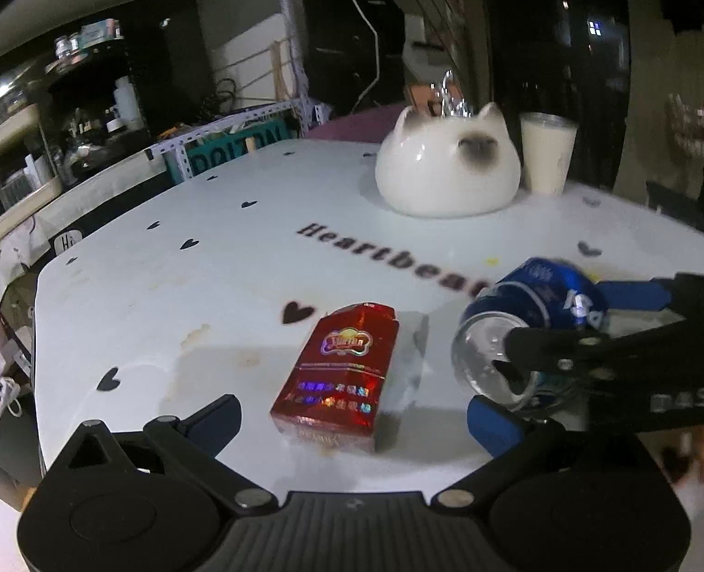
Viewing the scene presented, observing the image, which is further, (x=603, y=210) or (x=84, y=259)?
(x=84, y=259)

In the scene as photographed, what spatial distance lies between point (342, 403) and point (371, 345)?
0.128 ft

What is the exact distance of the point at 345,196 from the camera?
1.461 ft

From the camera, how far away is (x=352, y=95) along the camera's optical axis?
97.1 centimetres

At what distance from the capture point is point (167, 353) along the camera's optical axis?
0.242 meters

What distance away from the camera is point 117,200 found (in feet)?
2.269

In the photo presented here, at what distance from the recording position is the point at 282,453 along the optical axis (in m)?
0.165

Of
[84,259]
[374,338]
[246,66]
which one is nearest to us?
[374,338]

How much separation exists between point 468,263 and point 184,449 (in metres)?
0.264

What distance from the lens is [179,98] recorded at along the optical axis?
0.998 m

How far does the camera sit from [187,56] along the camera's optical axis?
0.944 metres

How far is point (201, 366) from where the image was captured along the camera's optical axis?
22.6 centimetres

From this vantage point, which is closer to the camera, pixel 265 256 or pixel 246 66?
pixel 265 256

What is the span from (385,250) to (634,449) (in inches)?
10.74

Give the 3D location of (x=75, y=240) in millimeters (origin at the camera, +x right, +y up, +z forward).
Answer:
(-677, 132, 636)

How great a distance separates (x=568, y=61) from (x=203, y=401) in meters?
2.727

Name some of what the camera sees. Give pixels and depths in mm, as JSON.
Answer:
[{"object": "white table", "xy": [171, 305], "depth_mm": 297}, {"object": "white ceramic cat", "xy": [447, 167], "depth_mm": 324}, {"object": "red cigarette pack", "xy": [337, 374], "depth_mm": 174}, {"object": "cream cup", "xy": [546, 153], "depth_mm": 356}, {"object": "crushed blue Pepsi can", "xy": [551, 298], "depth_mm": 165}]

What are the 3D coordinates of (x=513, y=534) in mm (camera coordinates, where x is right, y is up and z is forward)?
(28, -42, 42)
